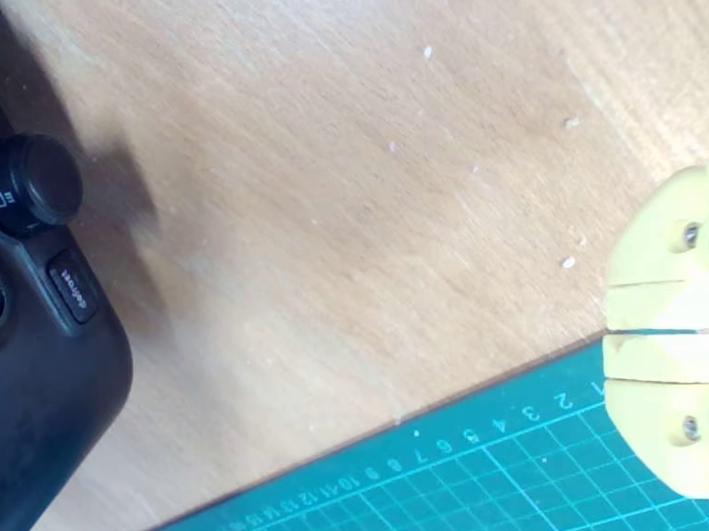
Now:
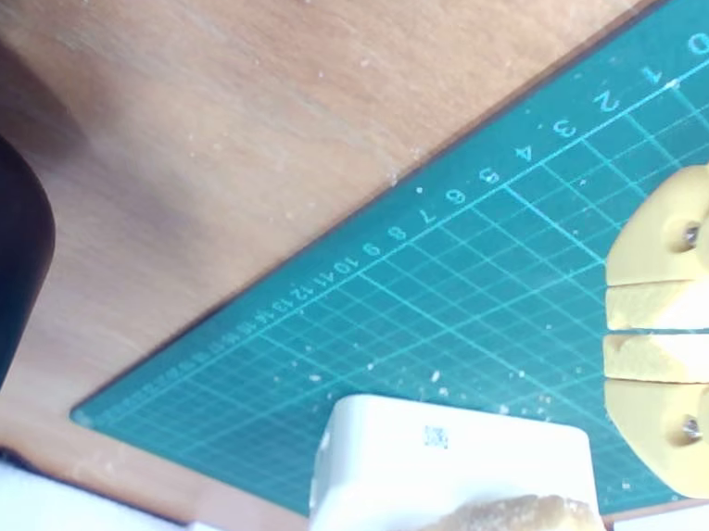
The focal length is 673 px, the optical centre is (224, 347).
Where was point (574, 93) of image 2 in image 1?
[539, 388]
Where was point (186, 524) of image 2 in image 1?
out of view
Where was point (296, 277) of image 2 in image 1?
[305, 483]
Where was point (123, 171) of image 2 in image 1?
[192, 363]
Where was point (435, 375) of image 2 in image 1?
out of view
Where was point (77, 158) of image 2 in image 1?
[161, 344]
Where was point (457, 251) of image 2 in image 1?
[441, 494]
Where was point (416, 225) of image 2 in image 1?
[411, 462]
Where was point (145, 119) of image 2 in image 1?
[221, 330]
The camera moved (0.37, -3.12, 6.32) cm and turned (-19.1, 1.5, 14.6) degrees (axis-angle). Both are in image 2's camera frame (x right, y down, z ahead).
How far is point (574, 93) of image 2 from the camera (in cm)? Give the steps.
Same point in image 1: (539, 388)
Lens distortion: small
Without the rotation = (539, 388) rotated by (19.1, -1.5, -14.6) degrees = (506, 78)
Disparity in x = 506 − 574 = -68 px
Pixels from centre = 506 − 224 = 282 px
Depth = (focal length × move right − pixels from centre × move ahead) / disparity = (673 × 0.37 − 282 × 6.32) / (-68) = (249.01 − 1782.24) / (-68) = -1533.23 / (-68) = 22.5 cm
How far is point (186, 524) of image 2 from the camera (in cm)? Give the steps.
Same point in image 1: out of view, so can't triangulate
Estimated depth ≈ 67.4 cm
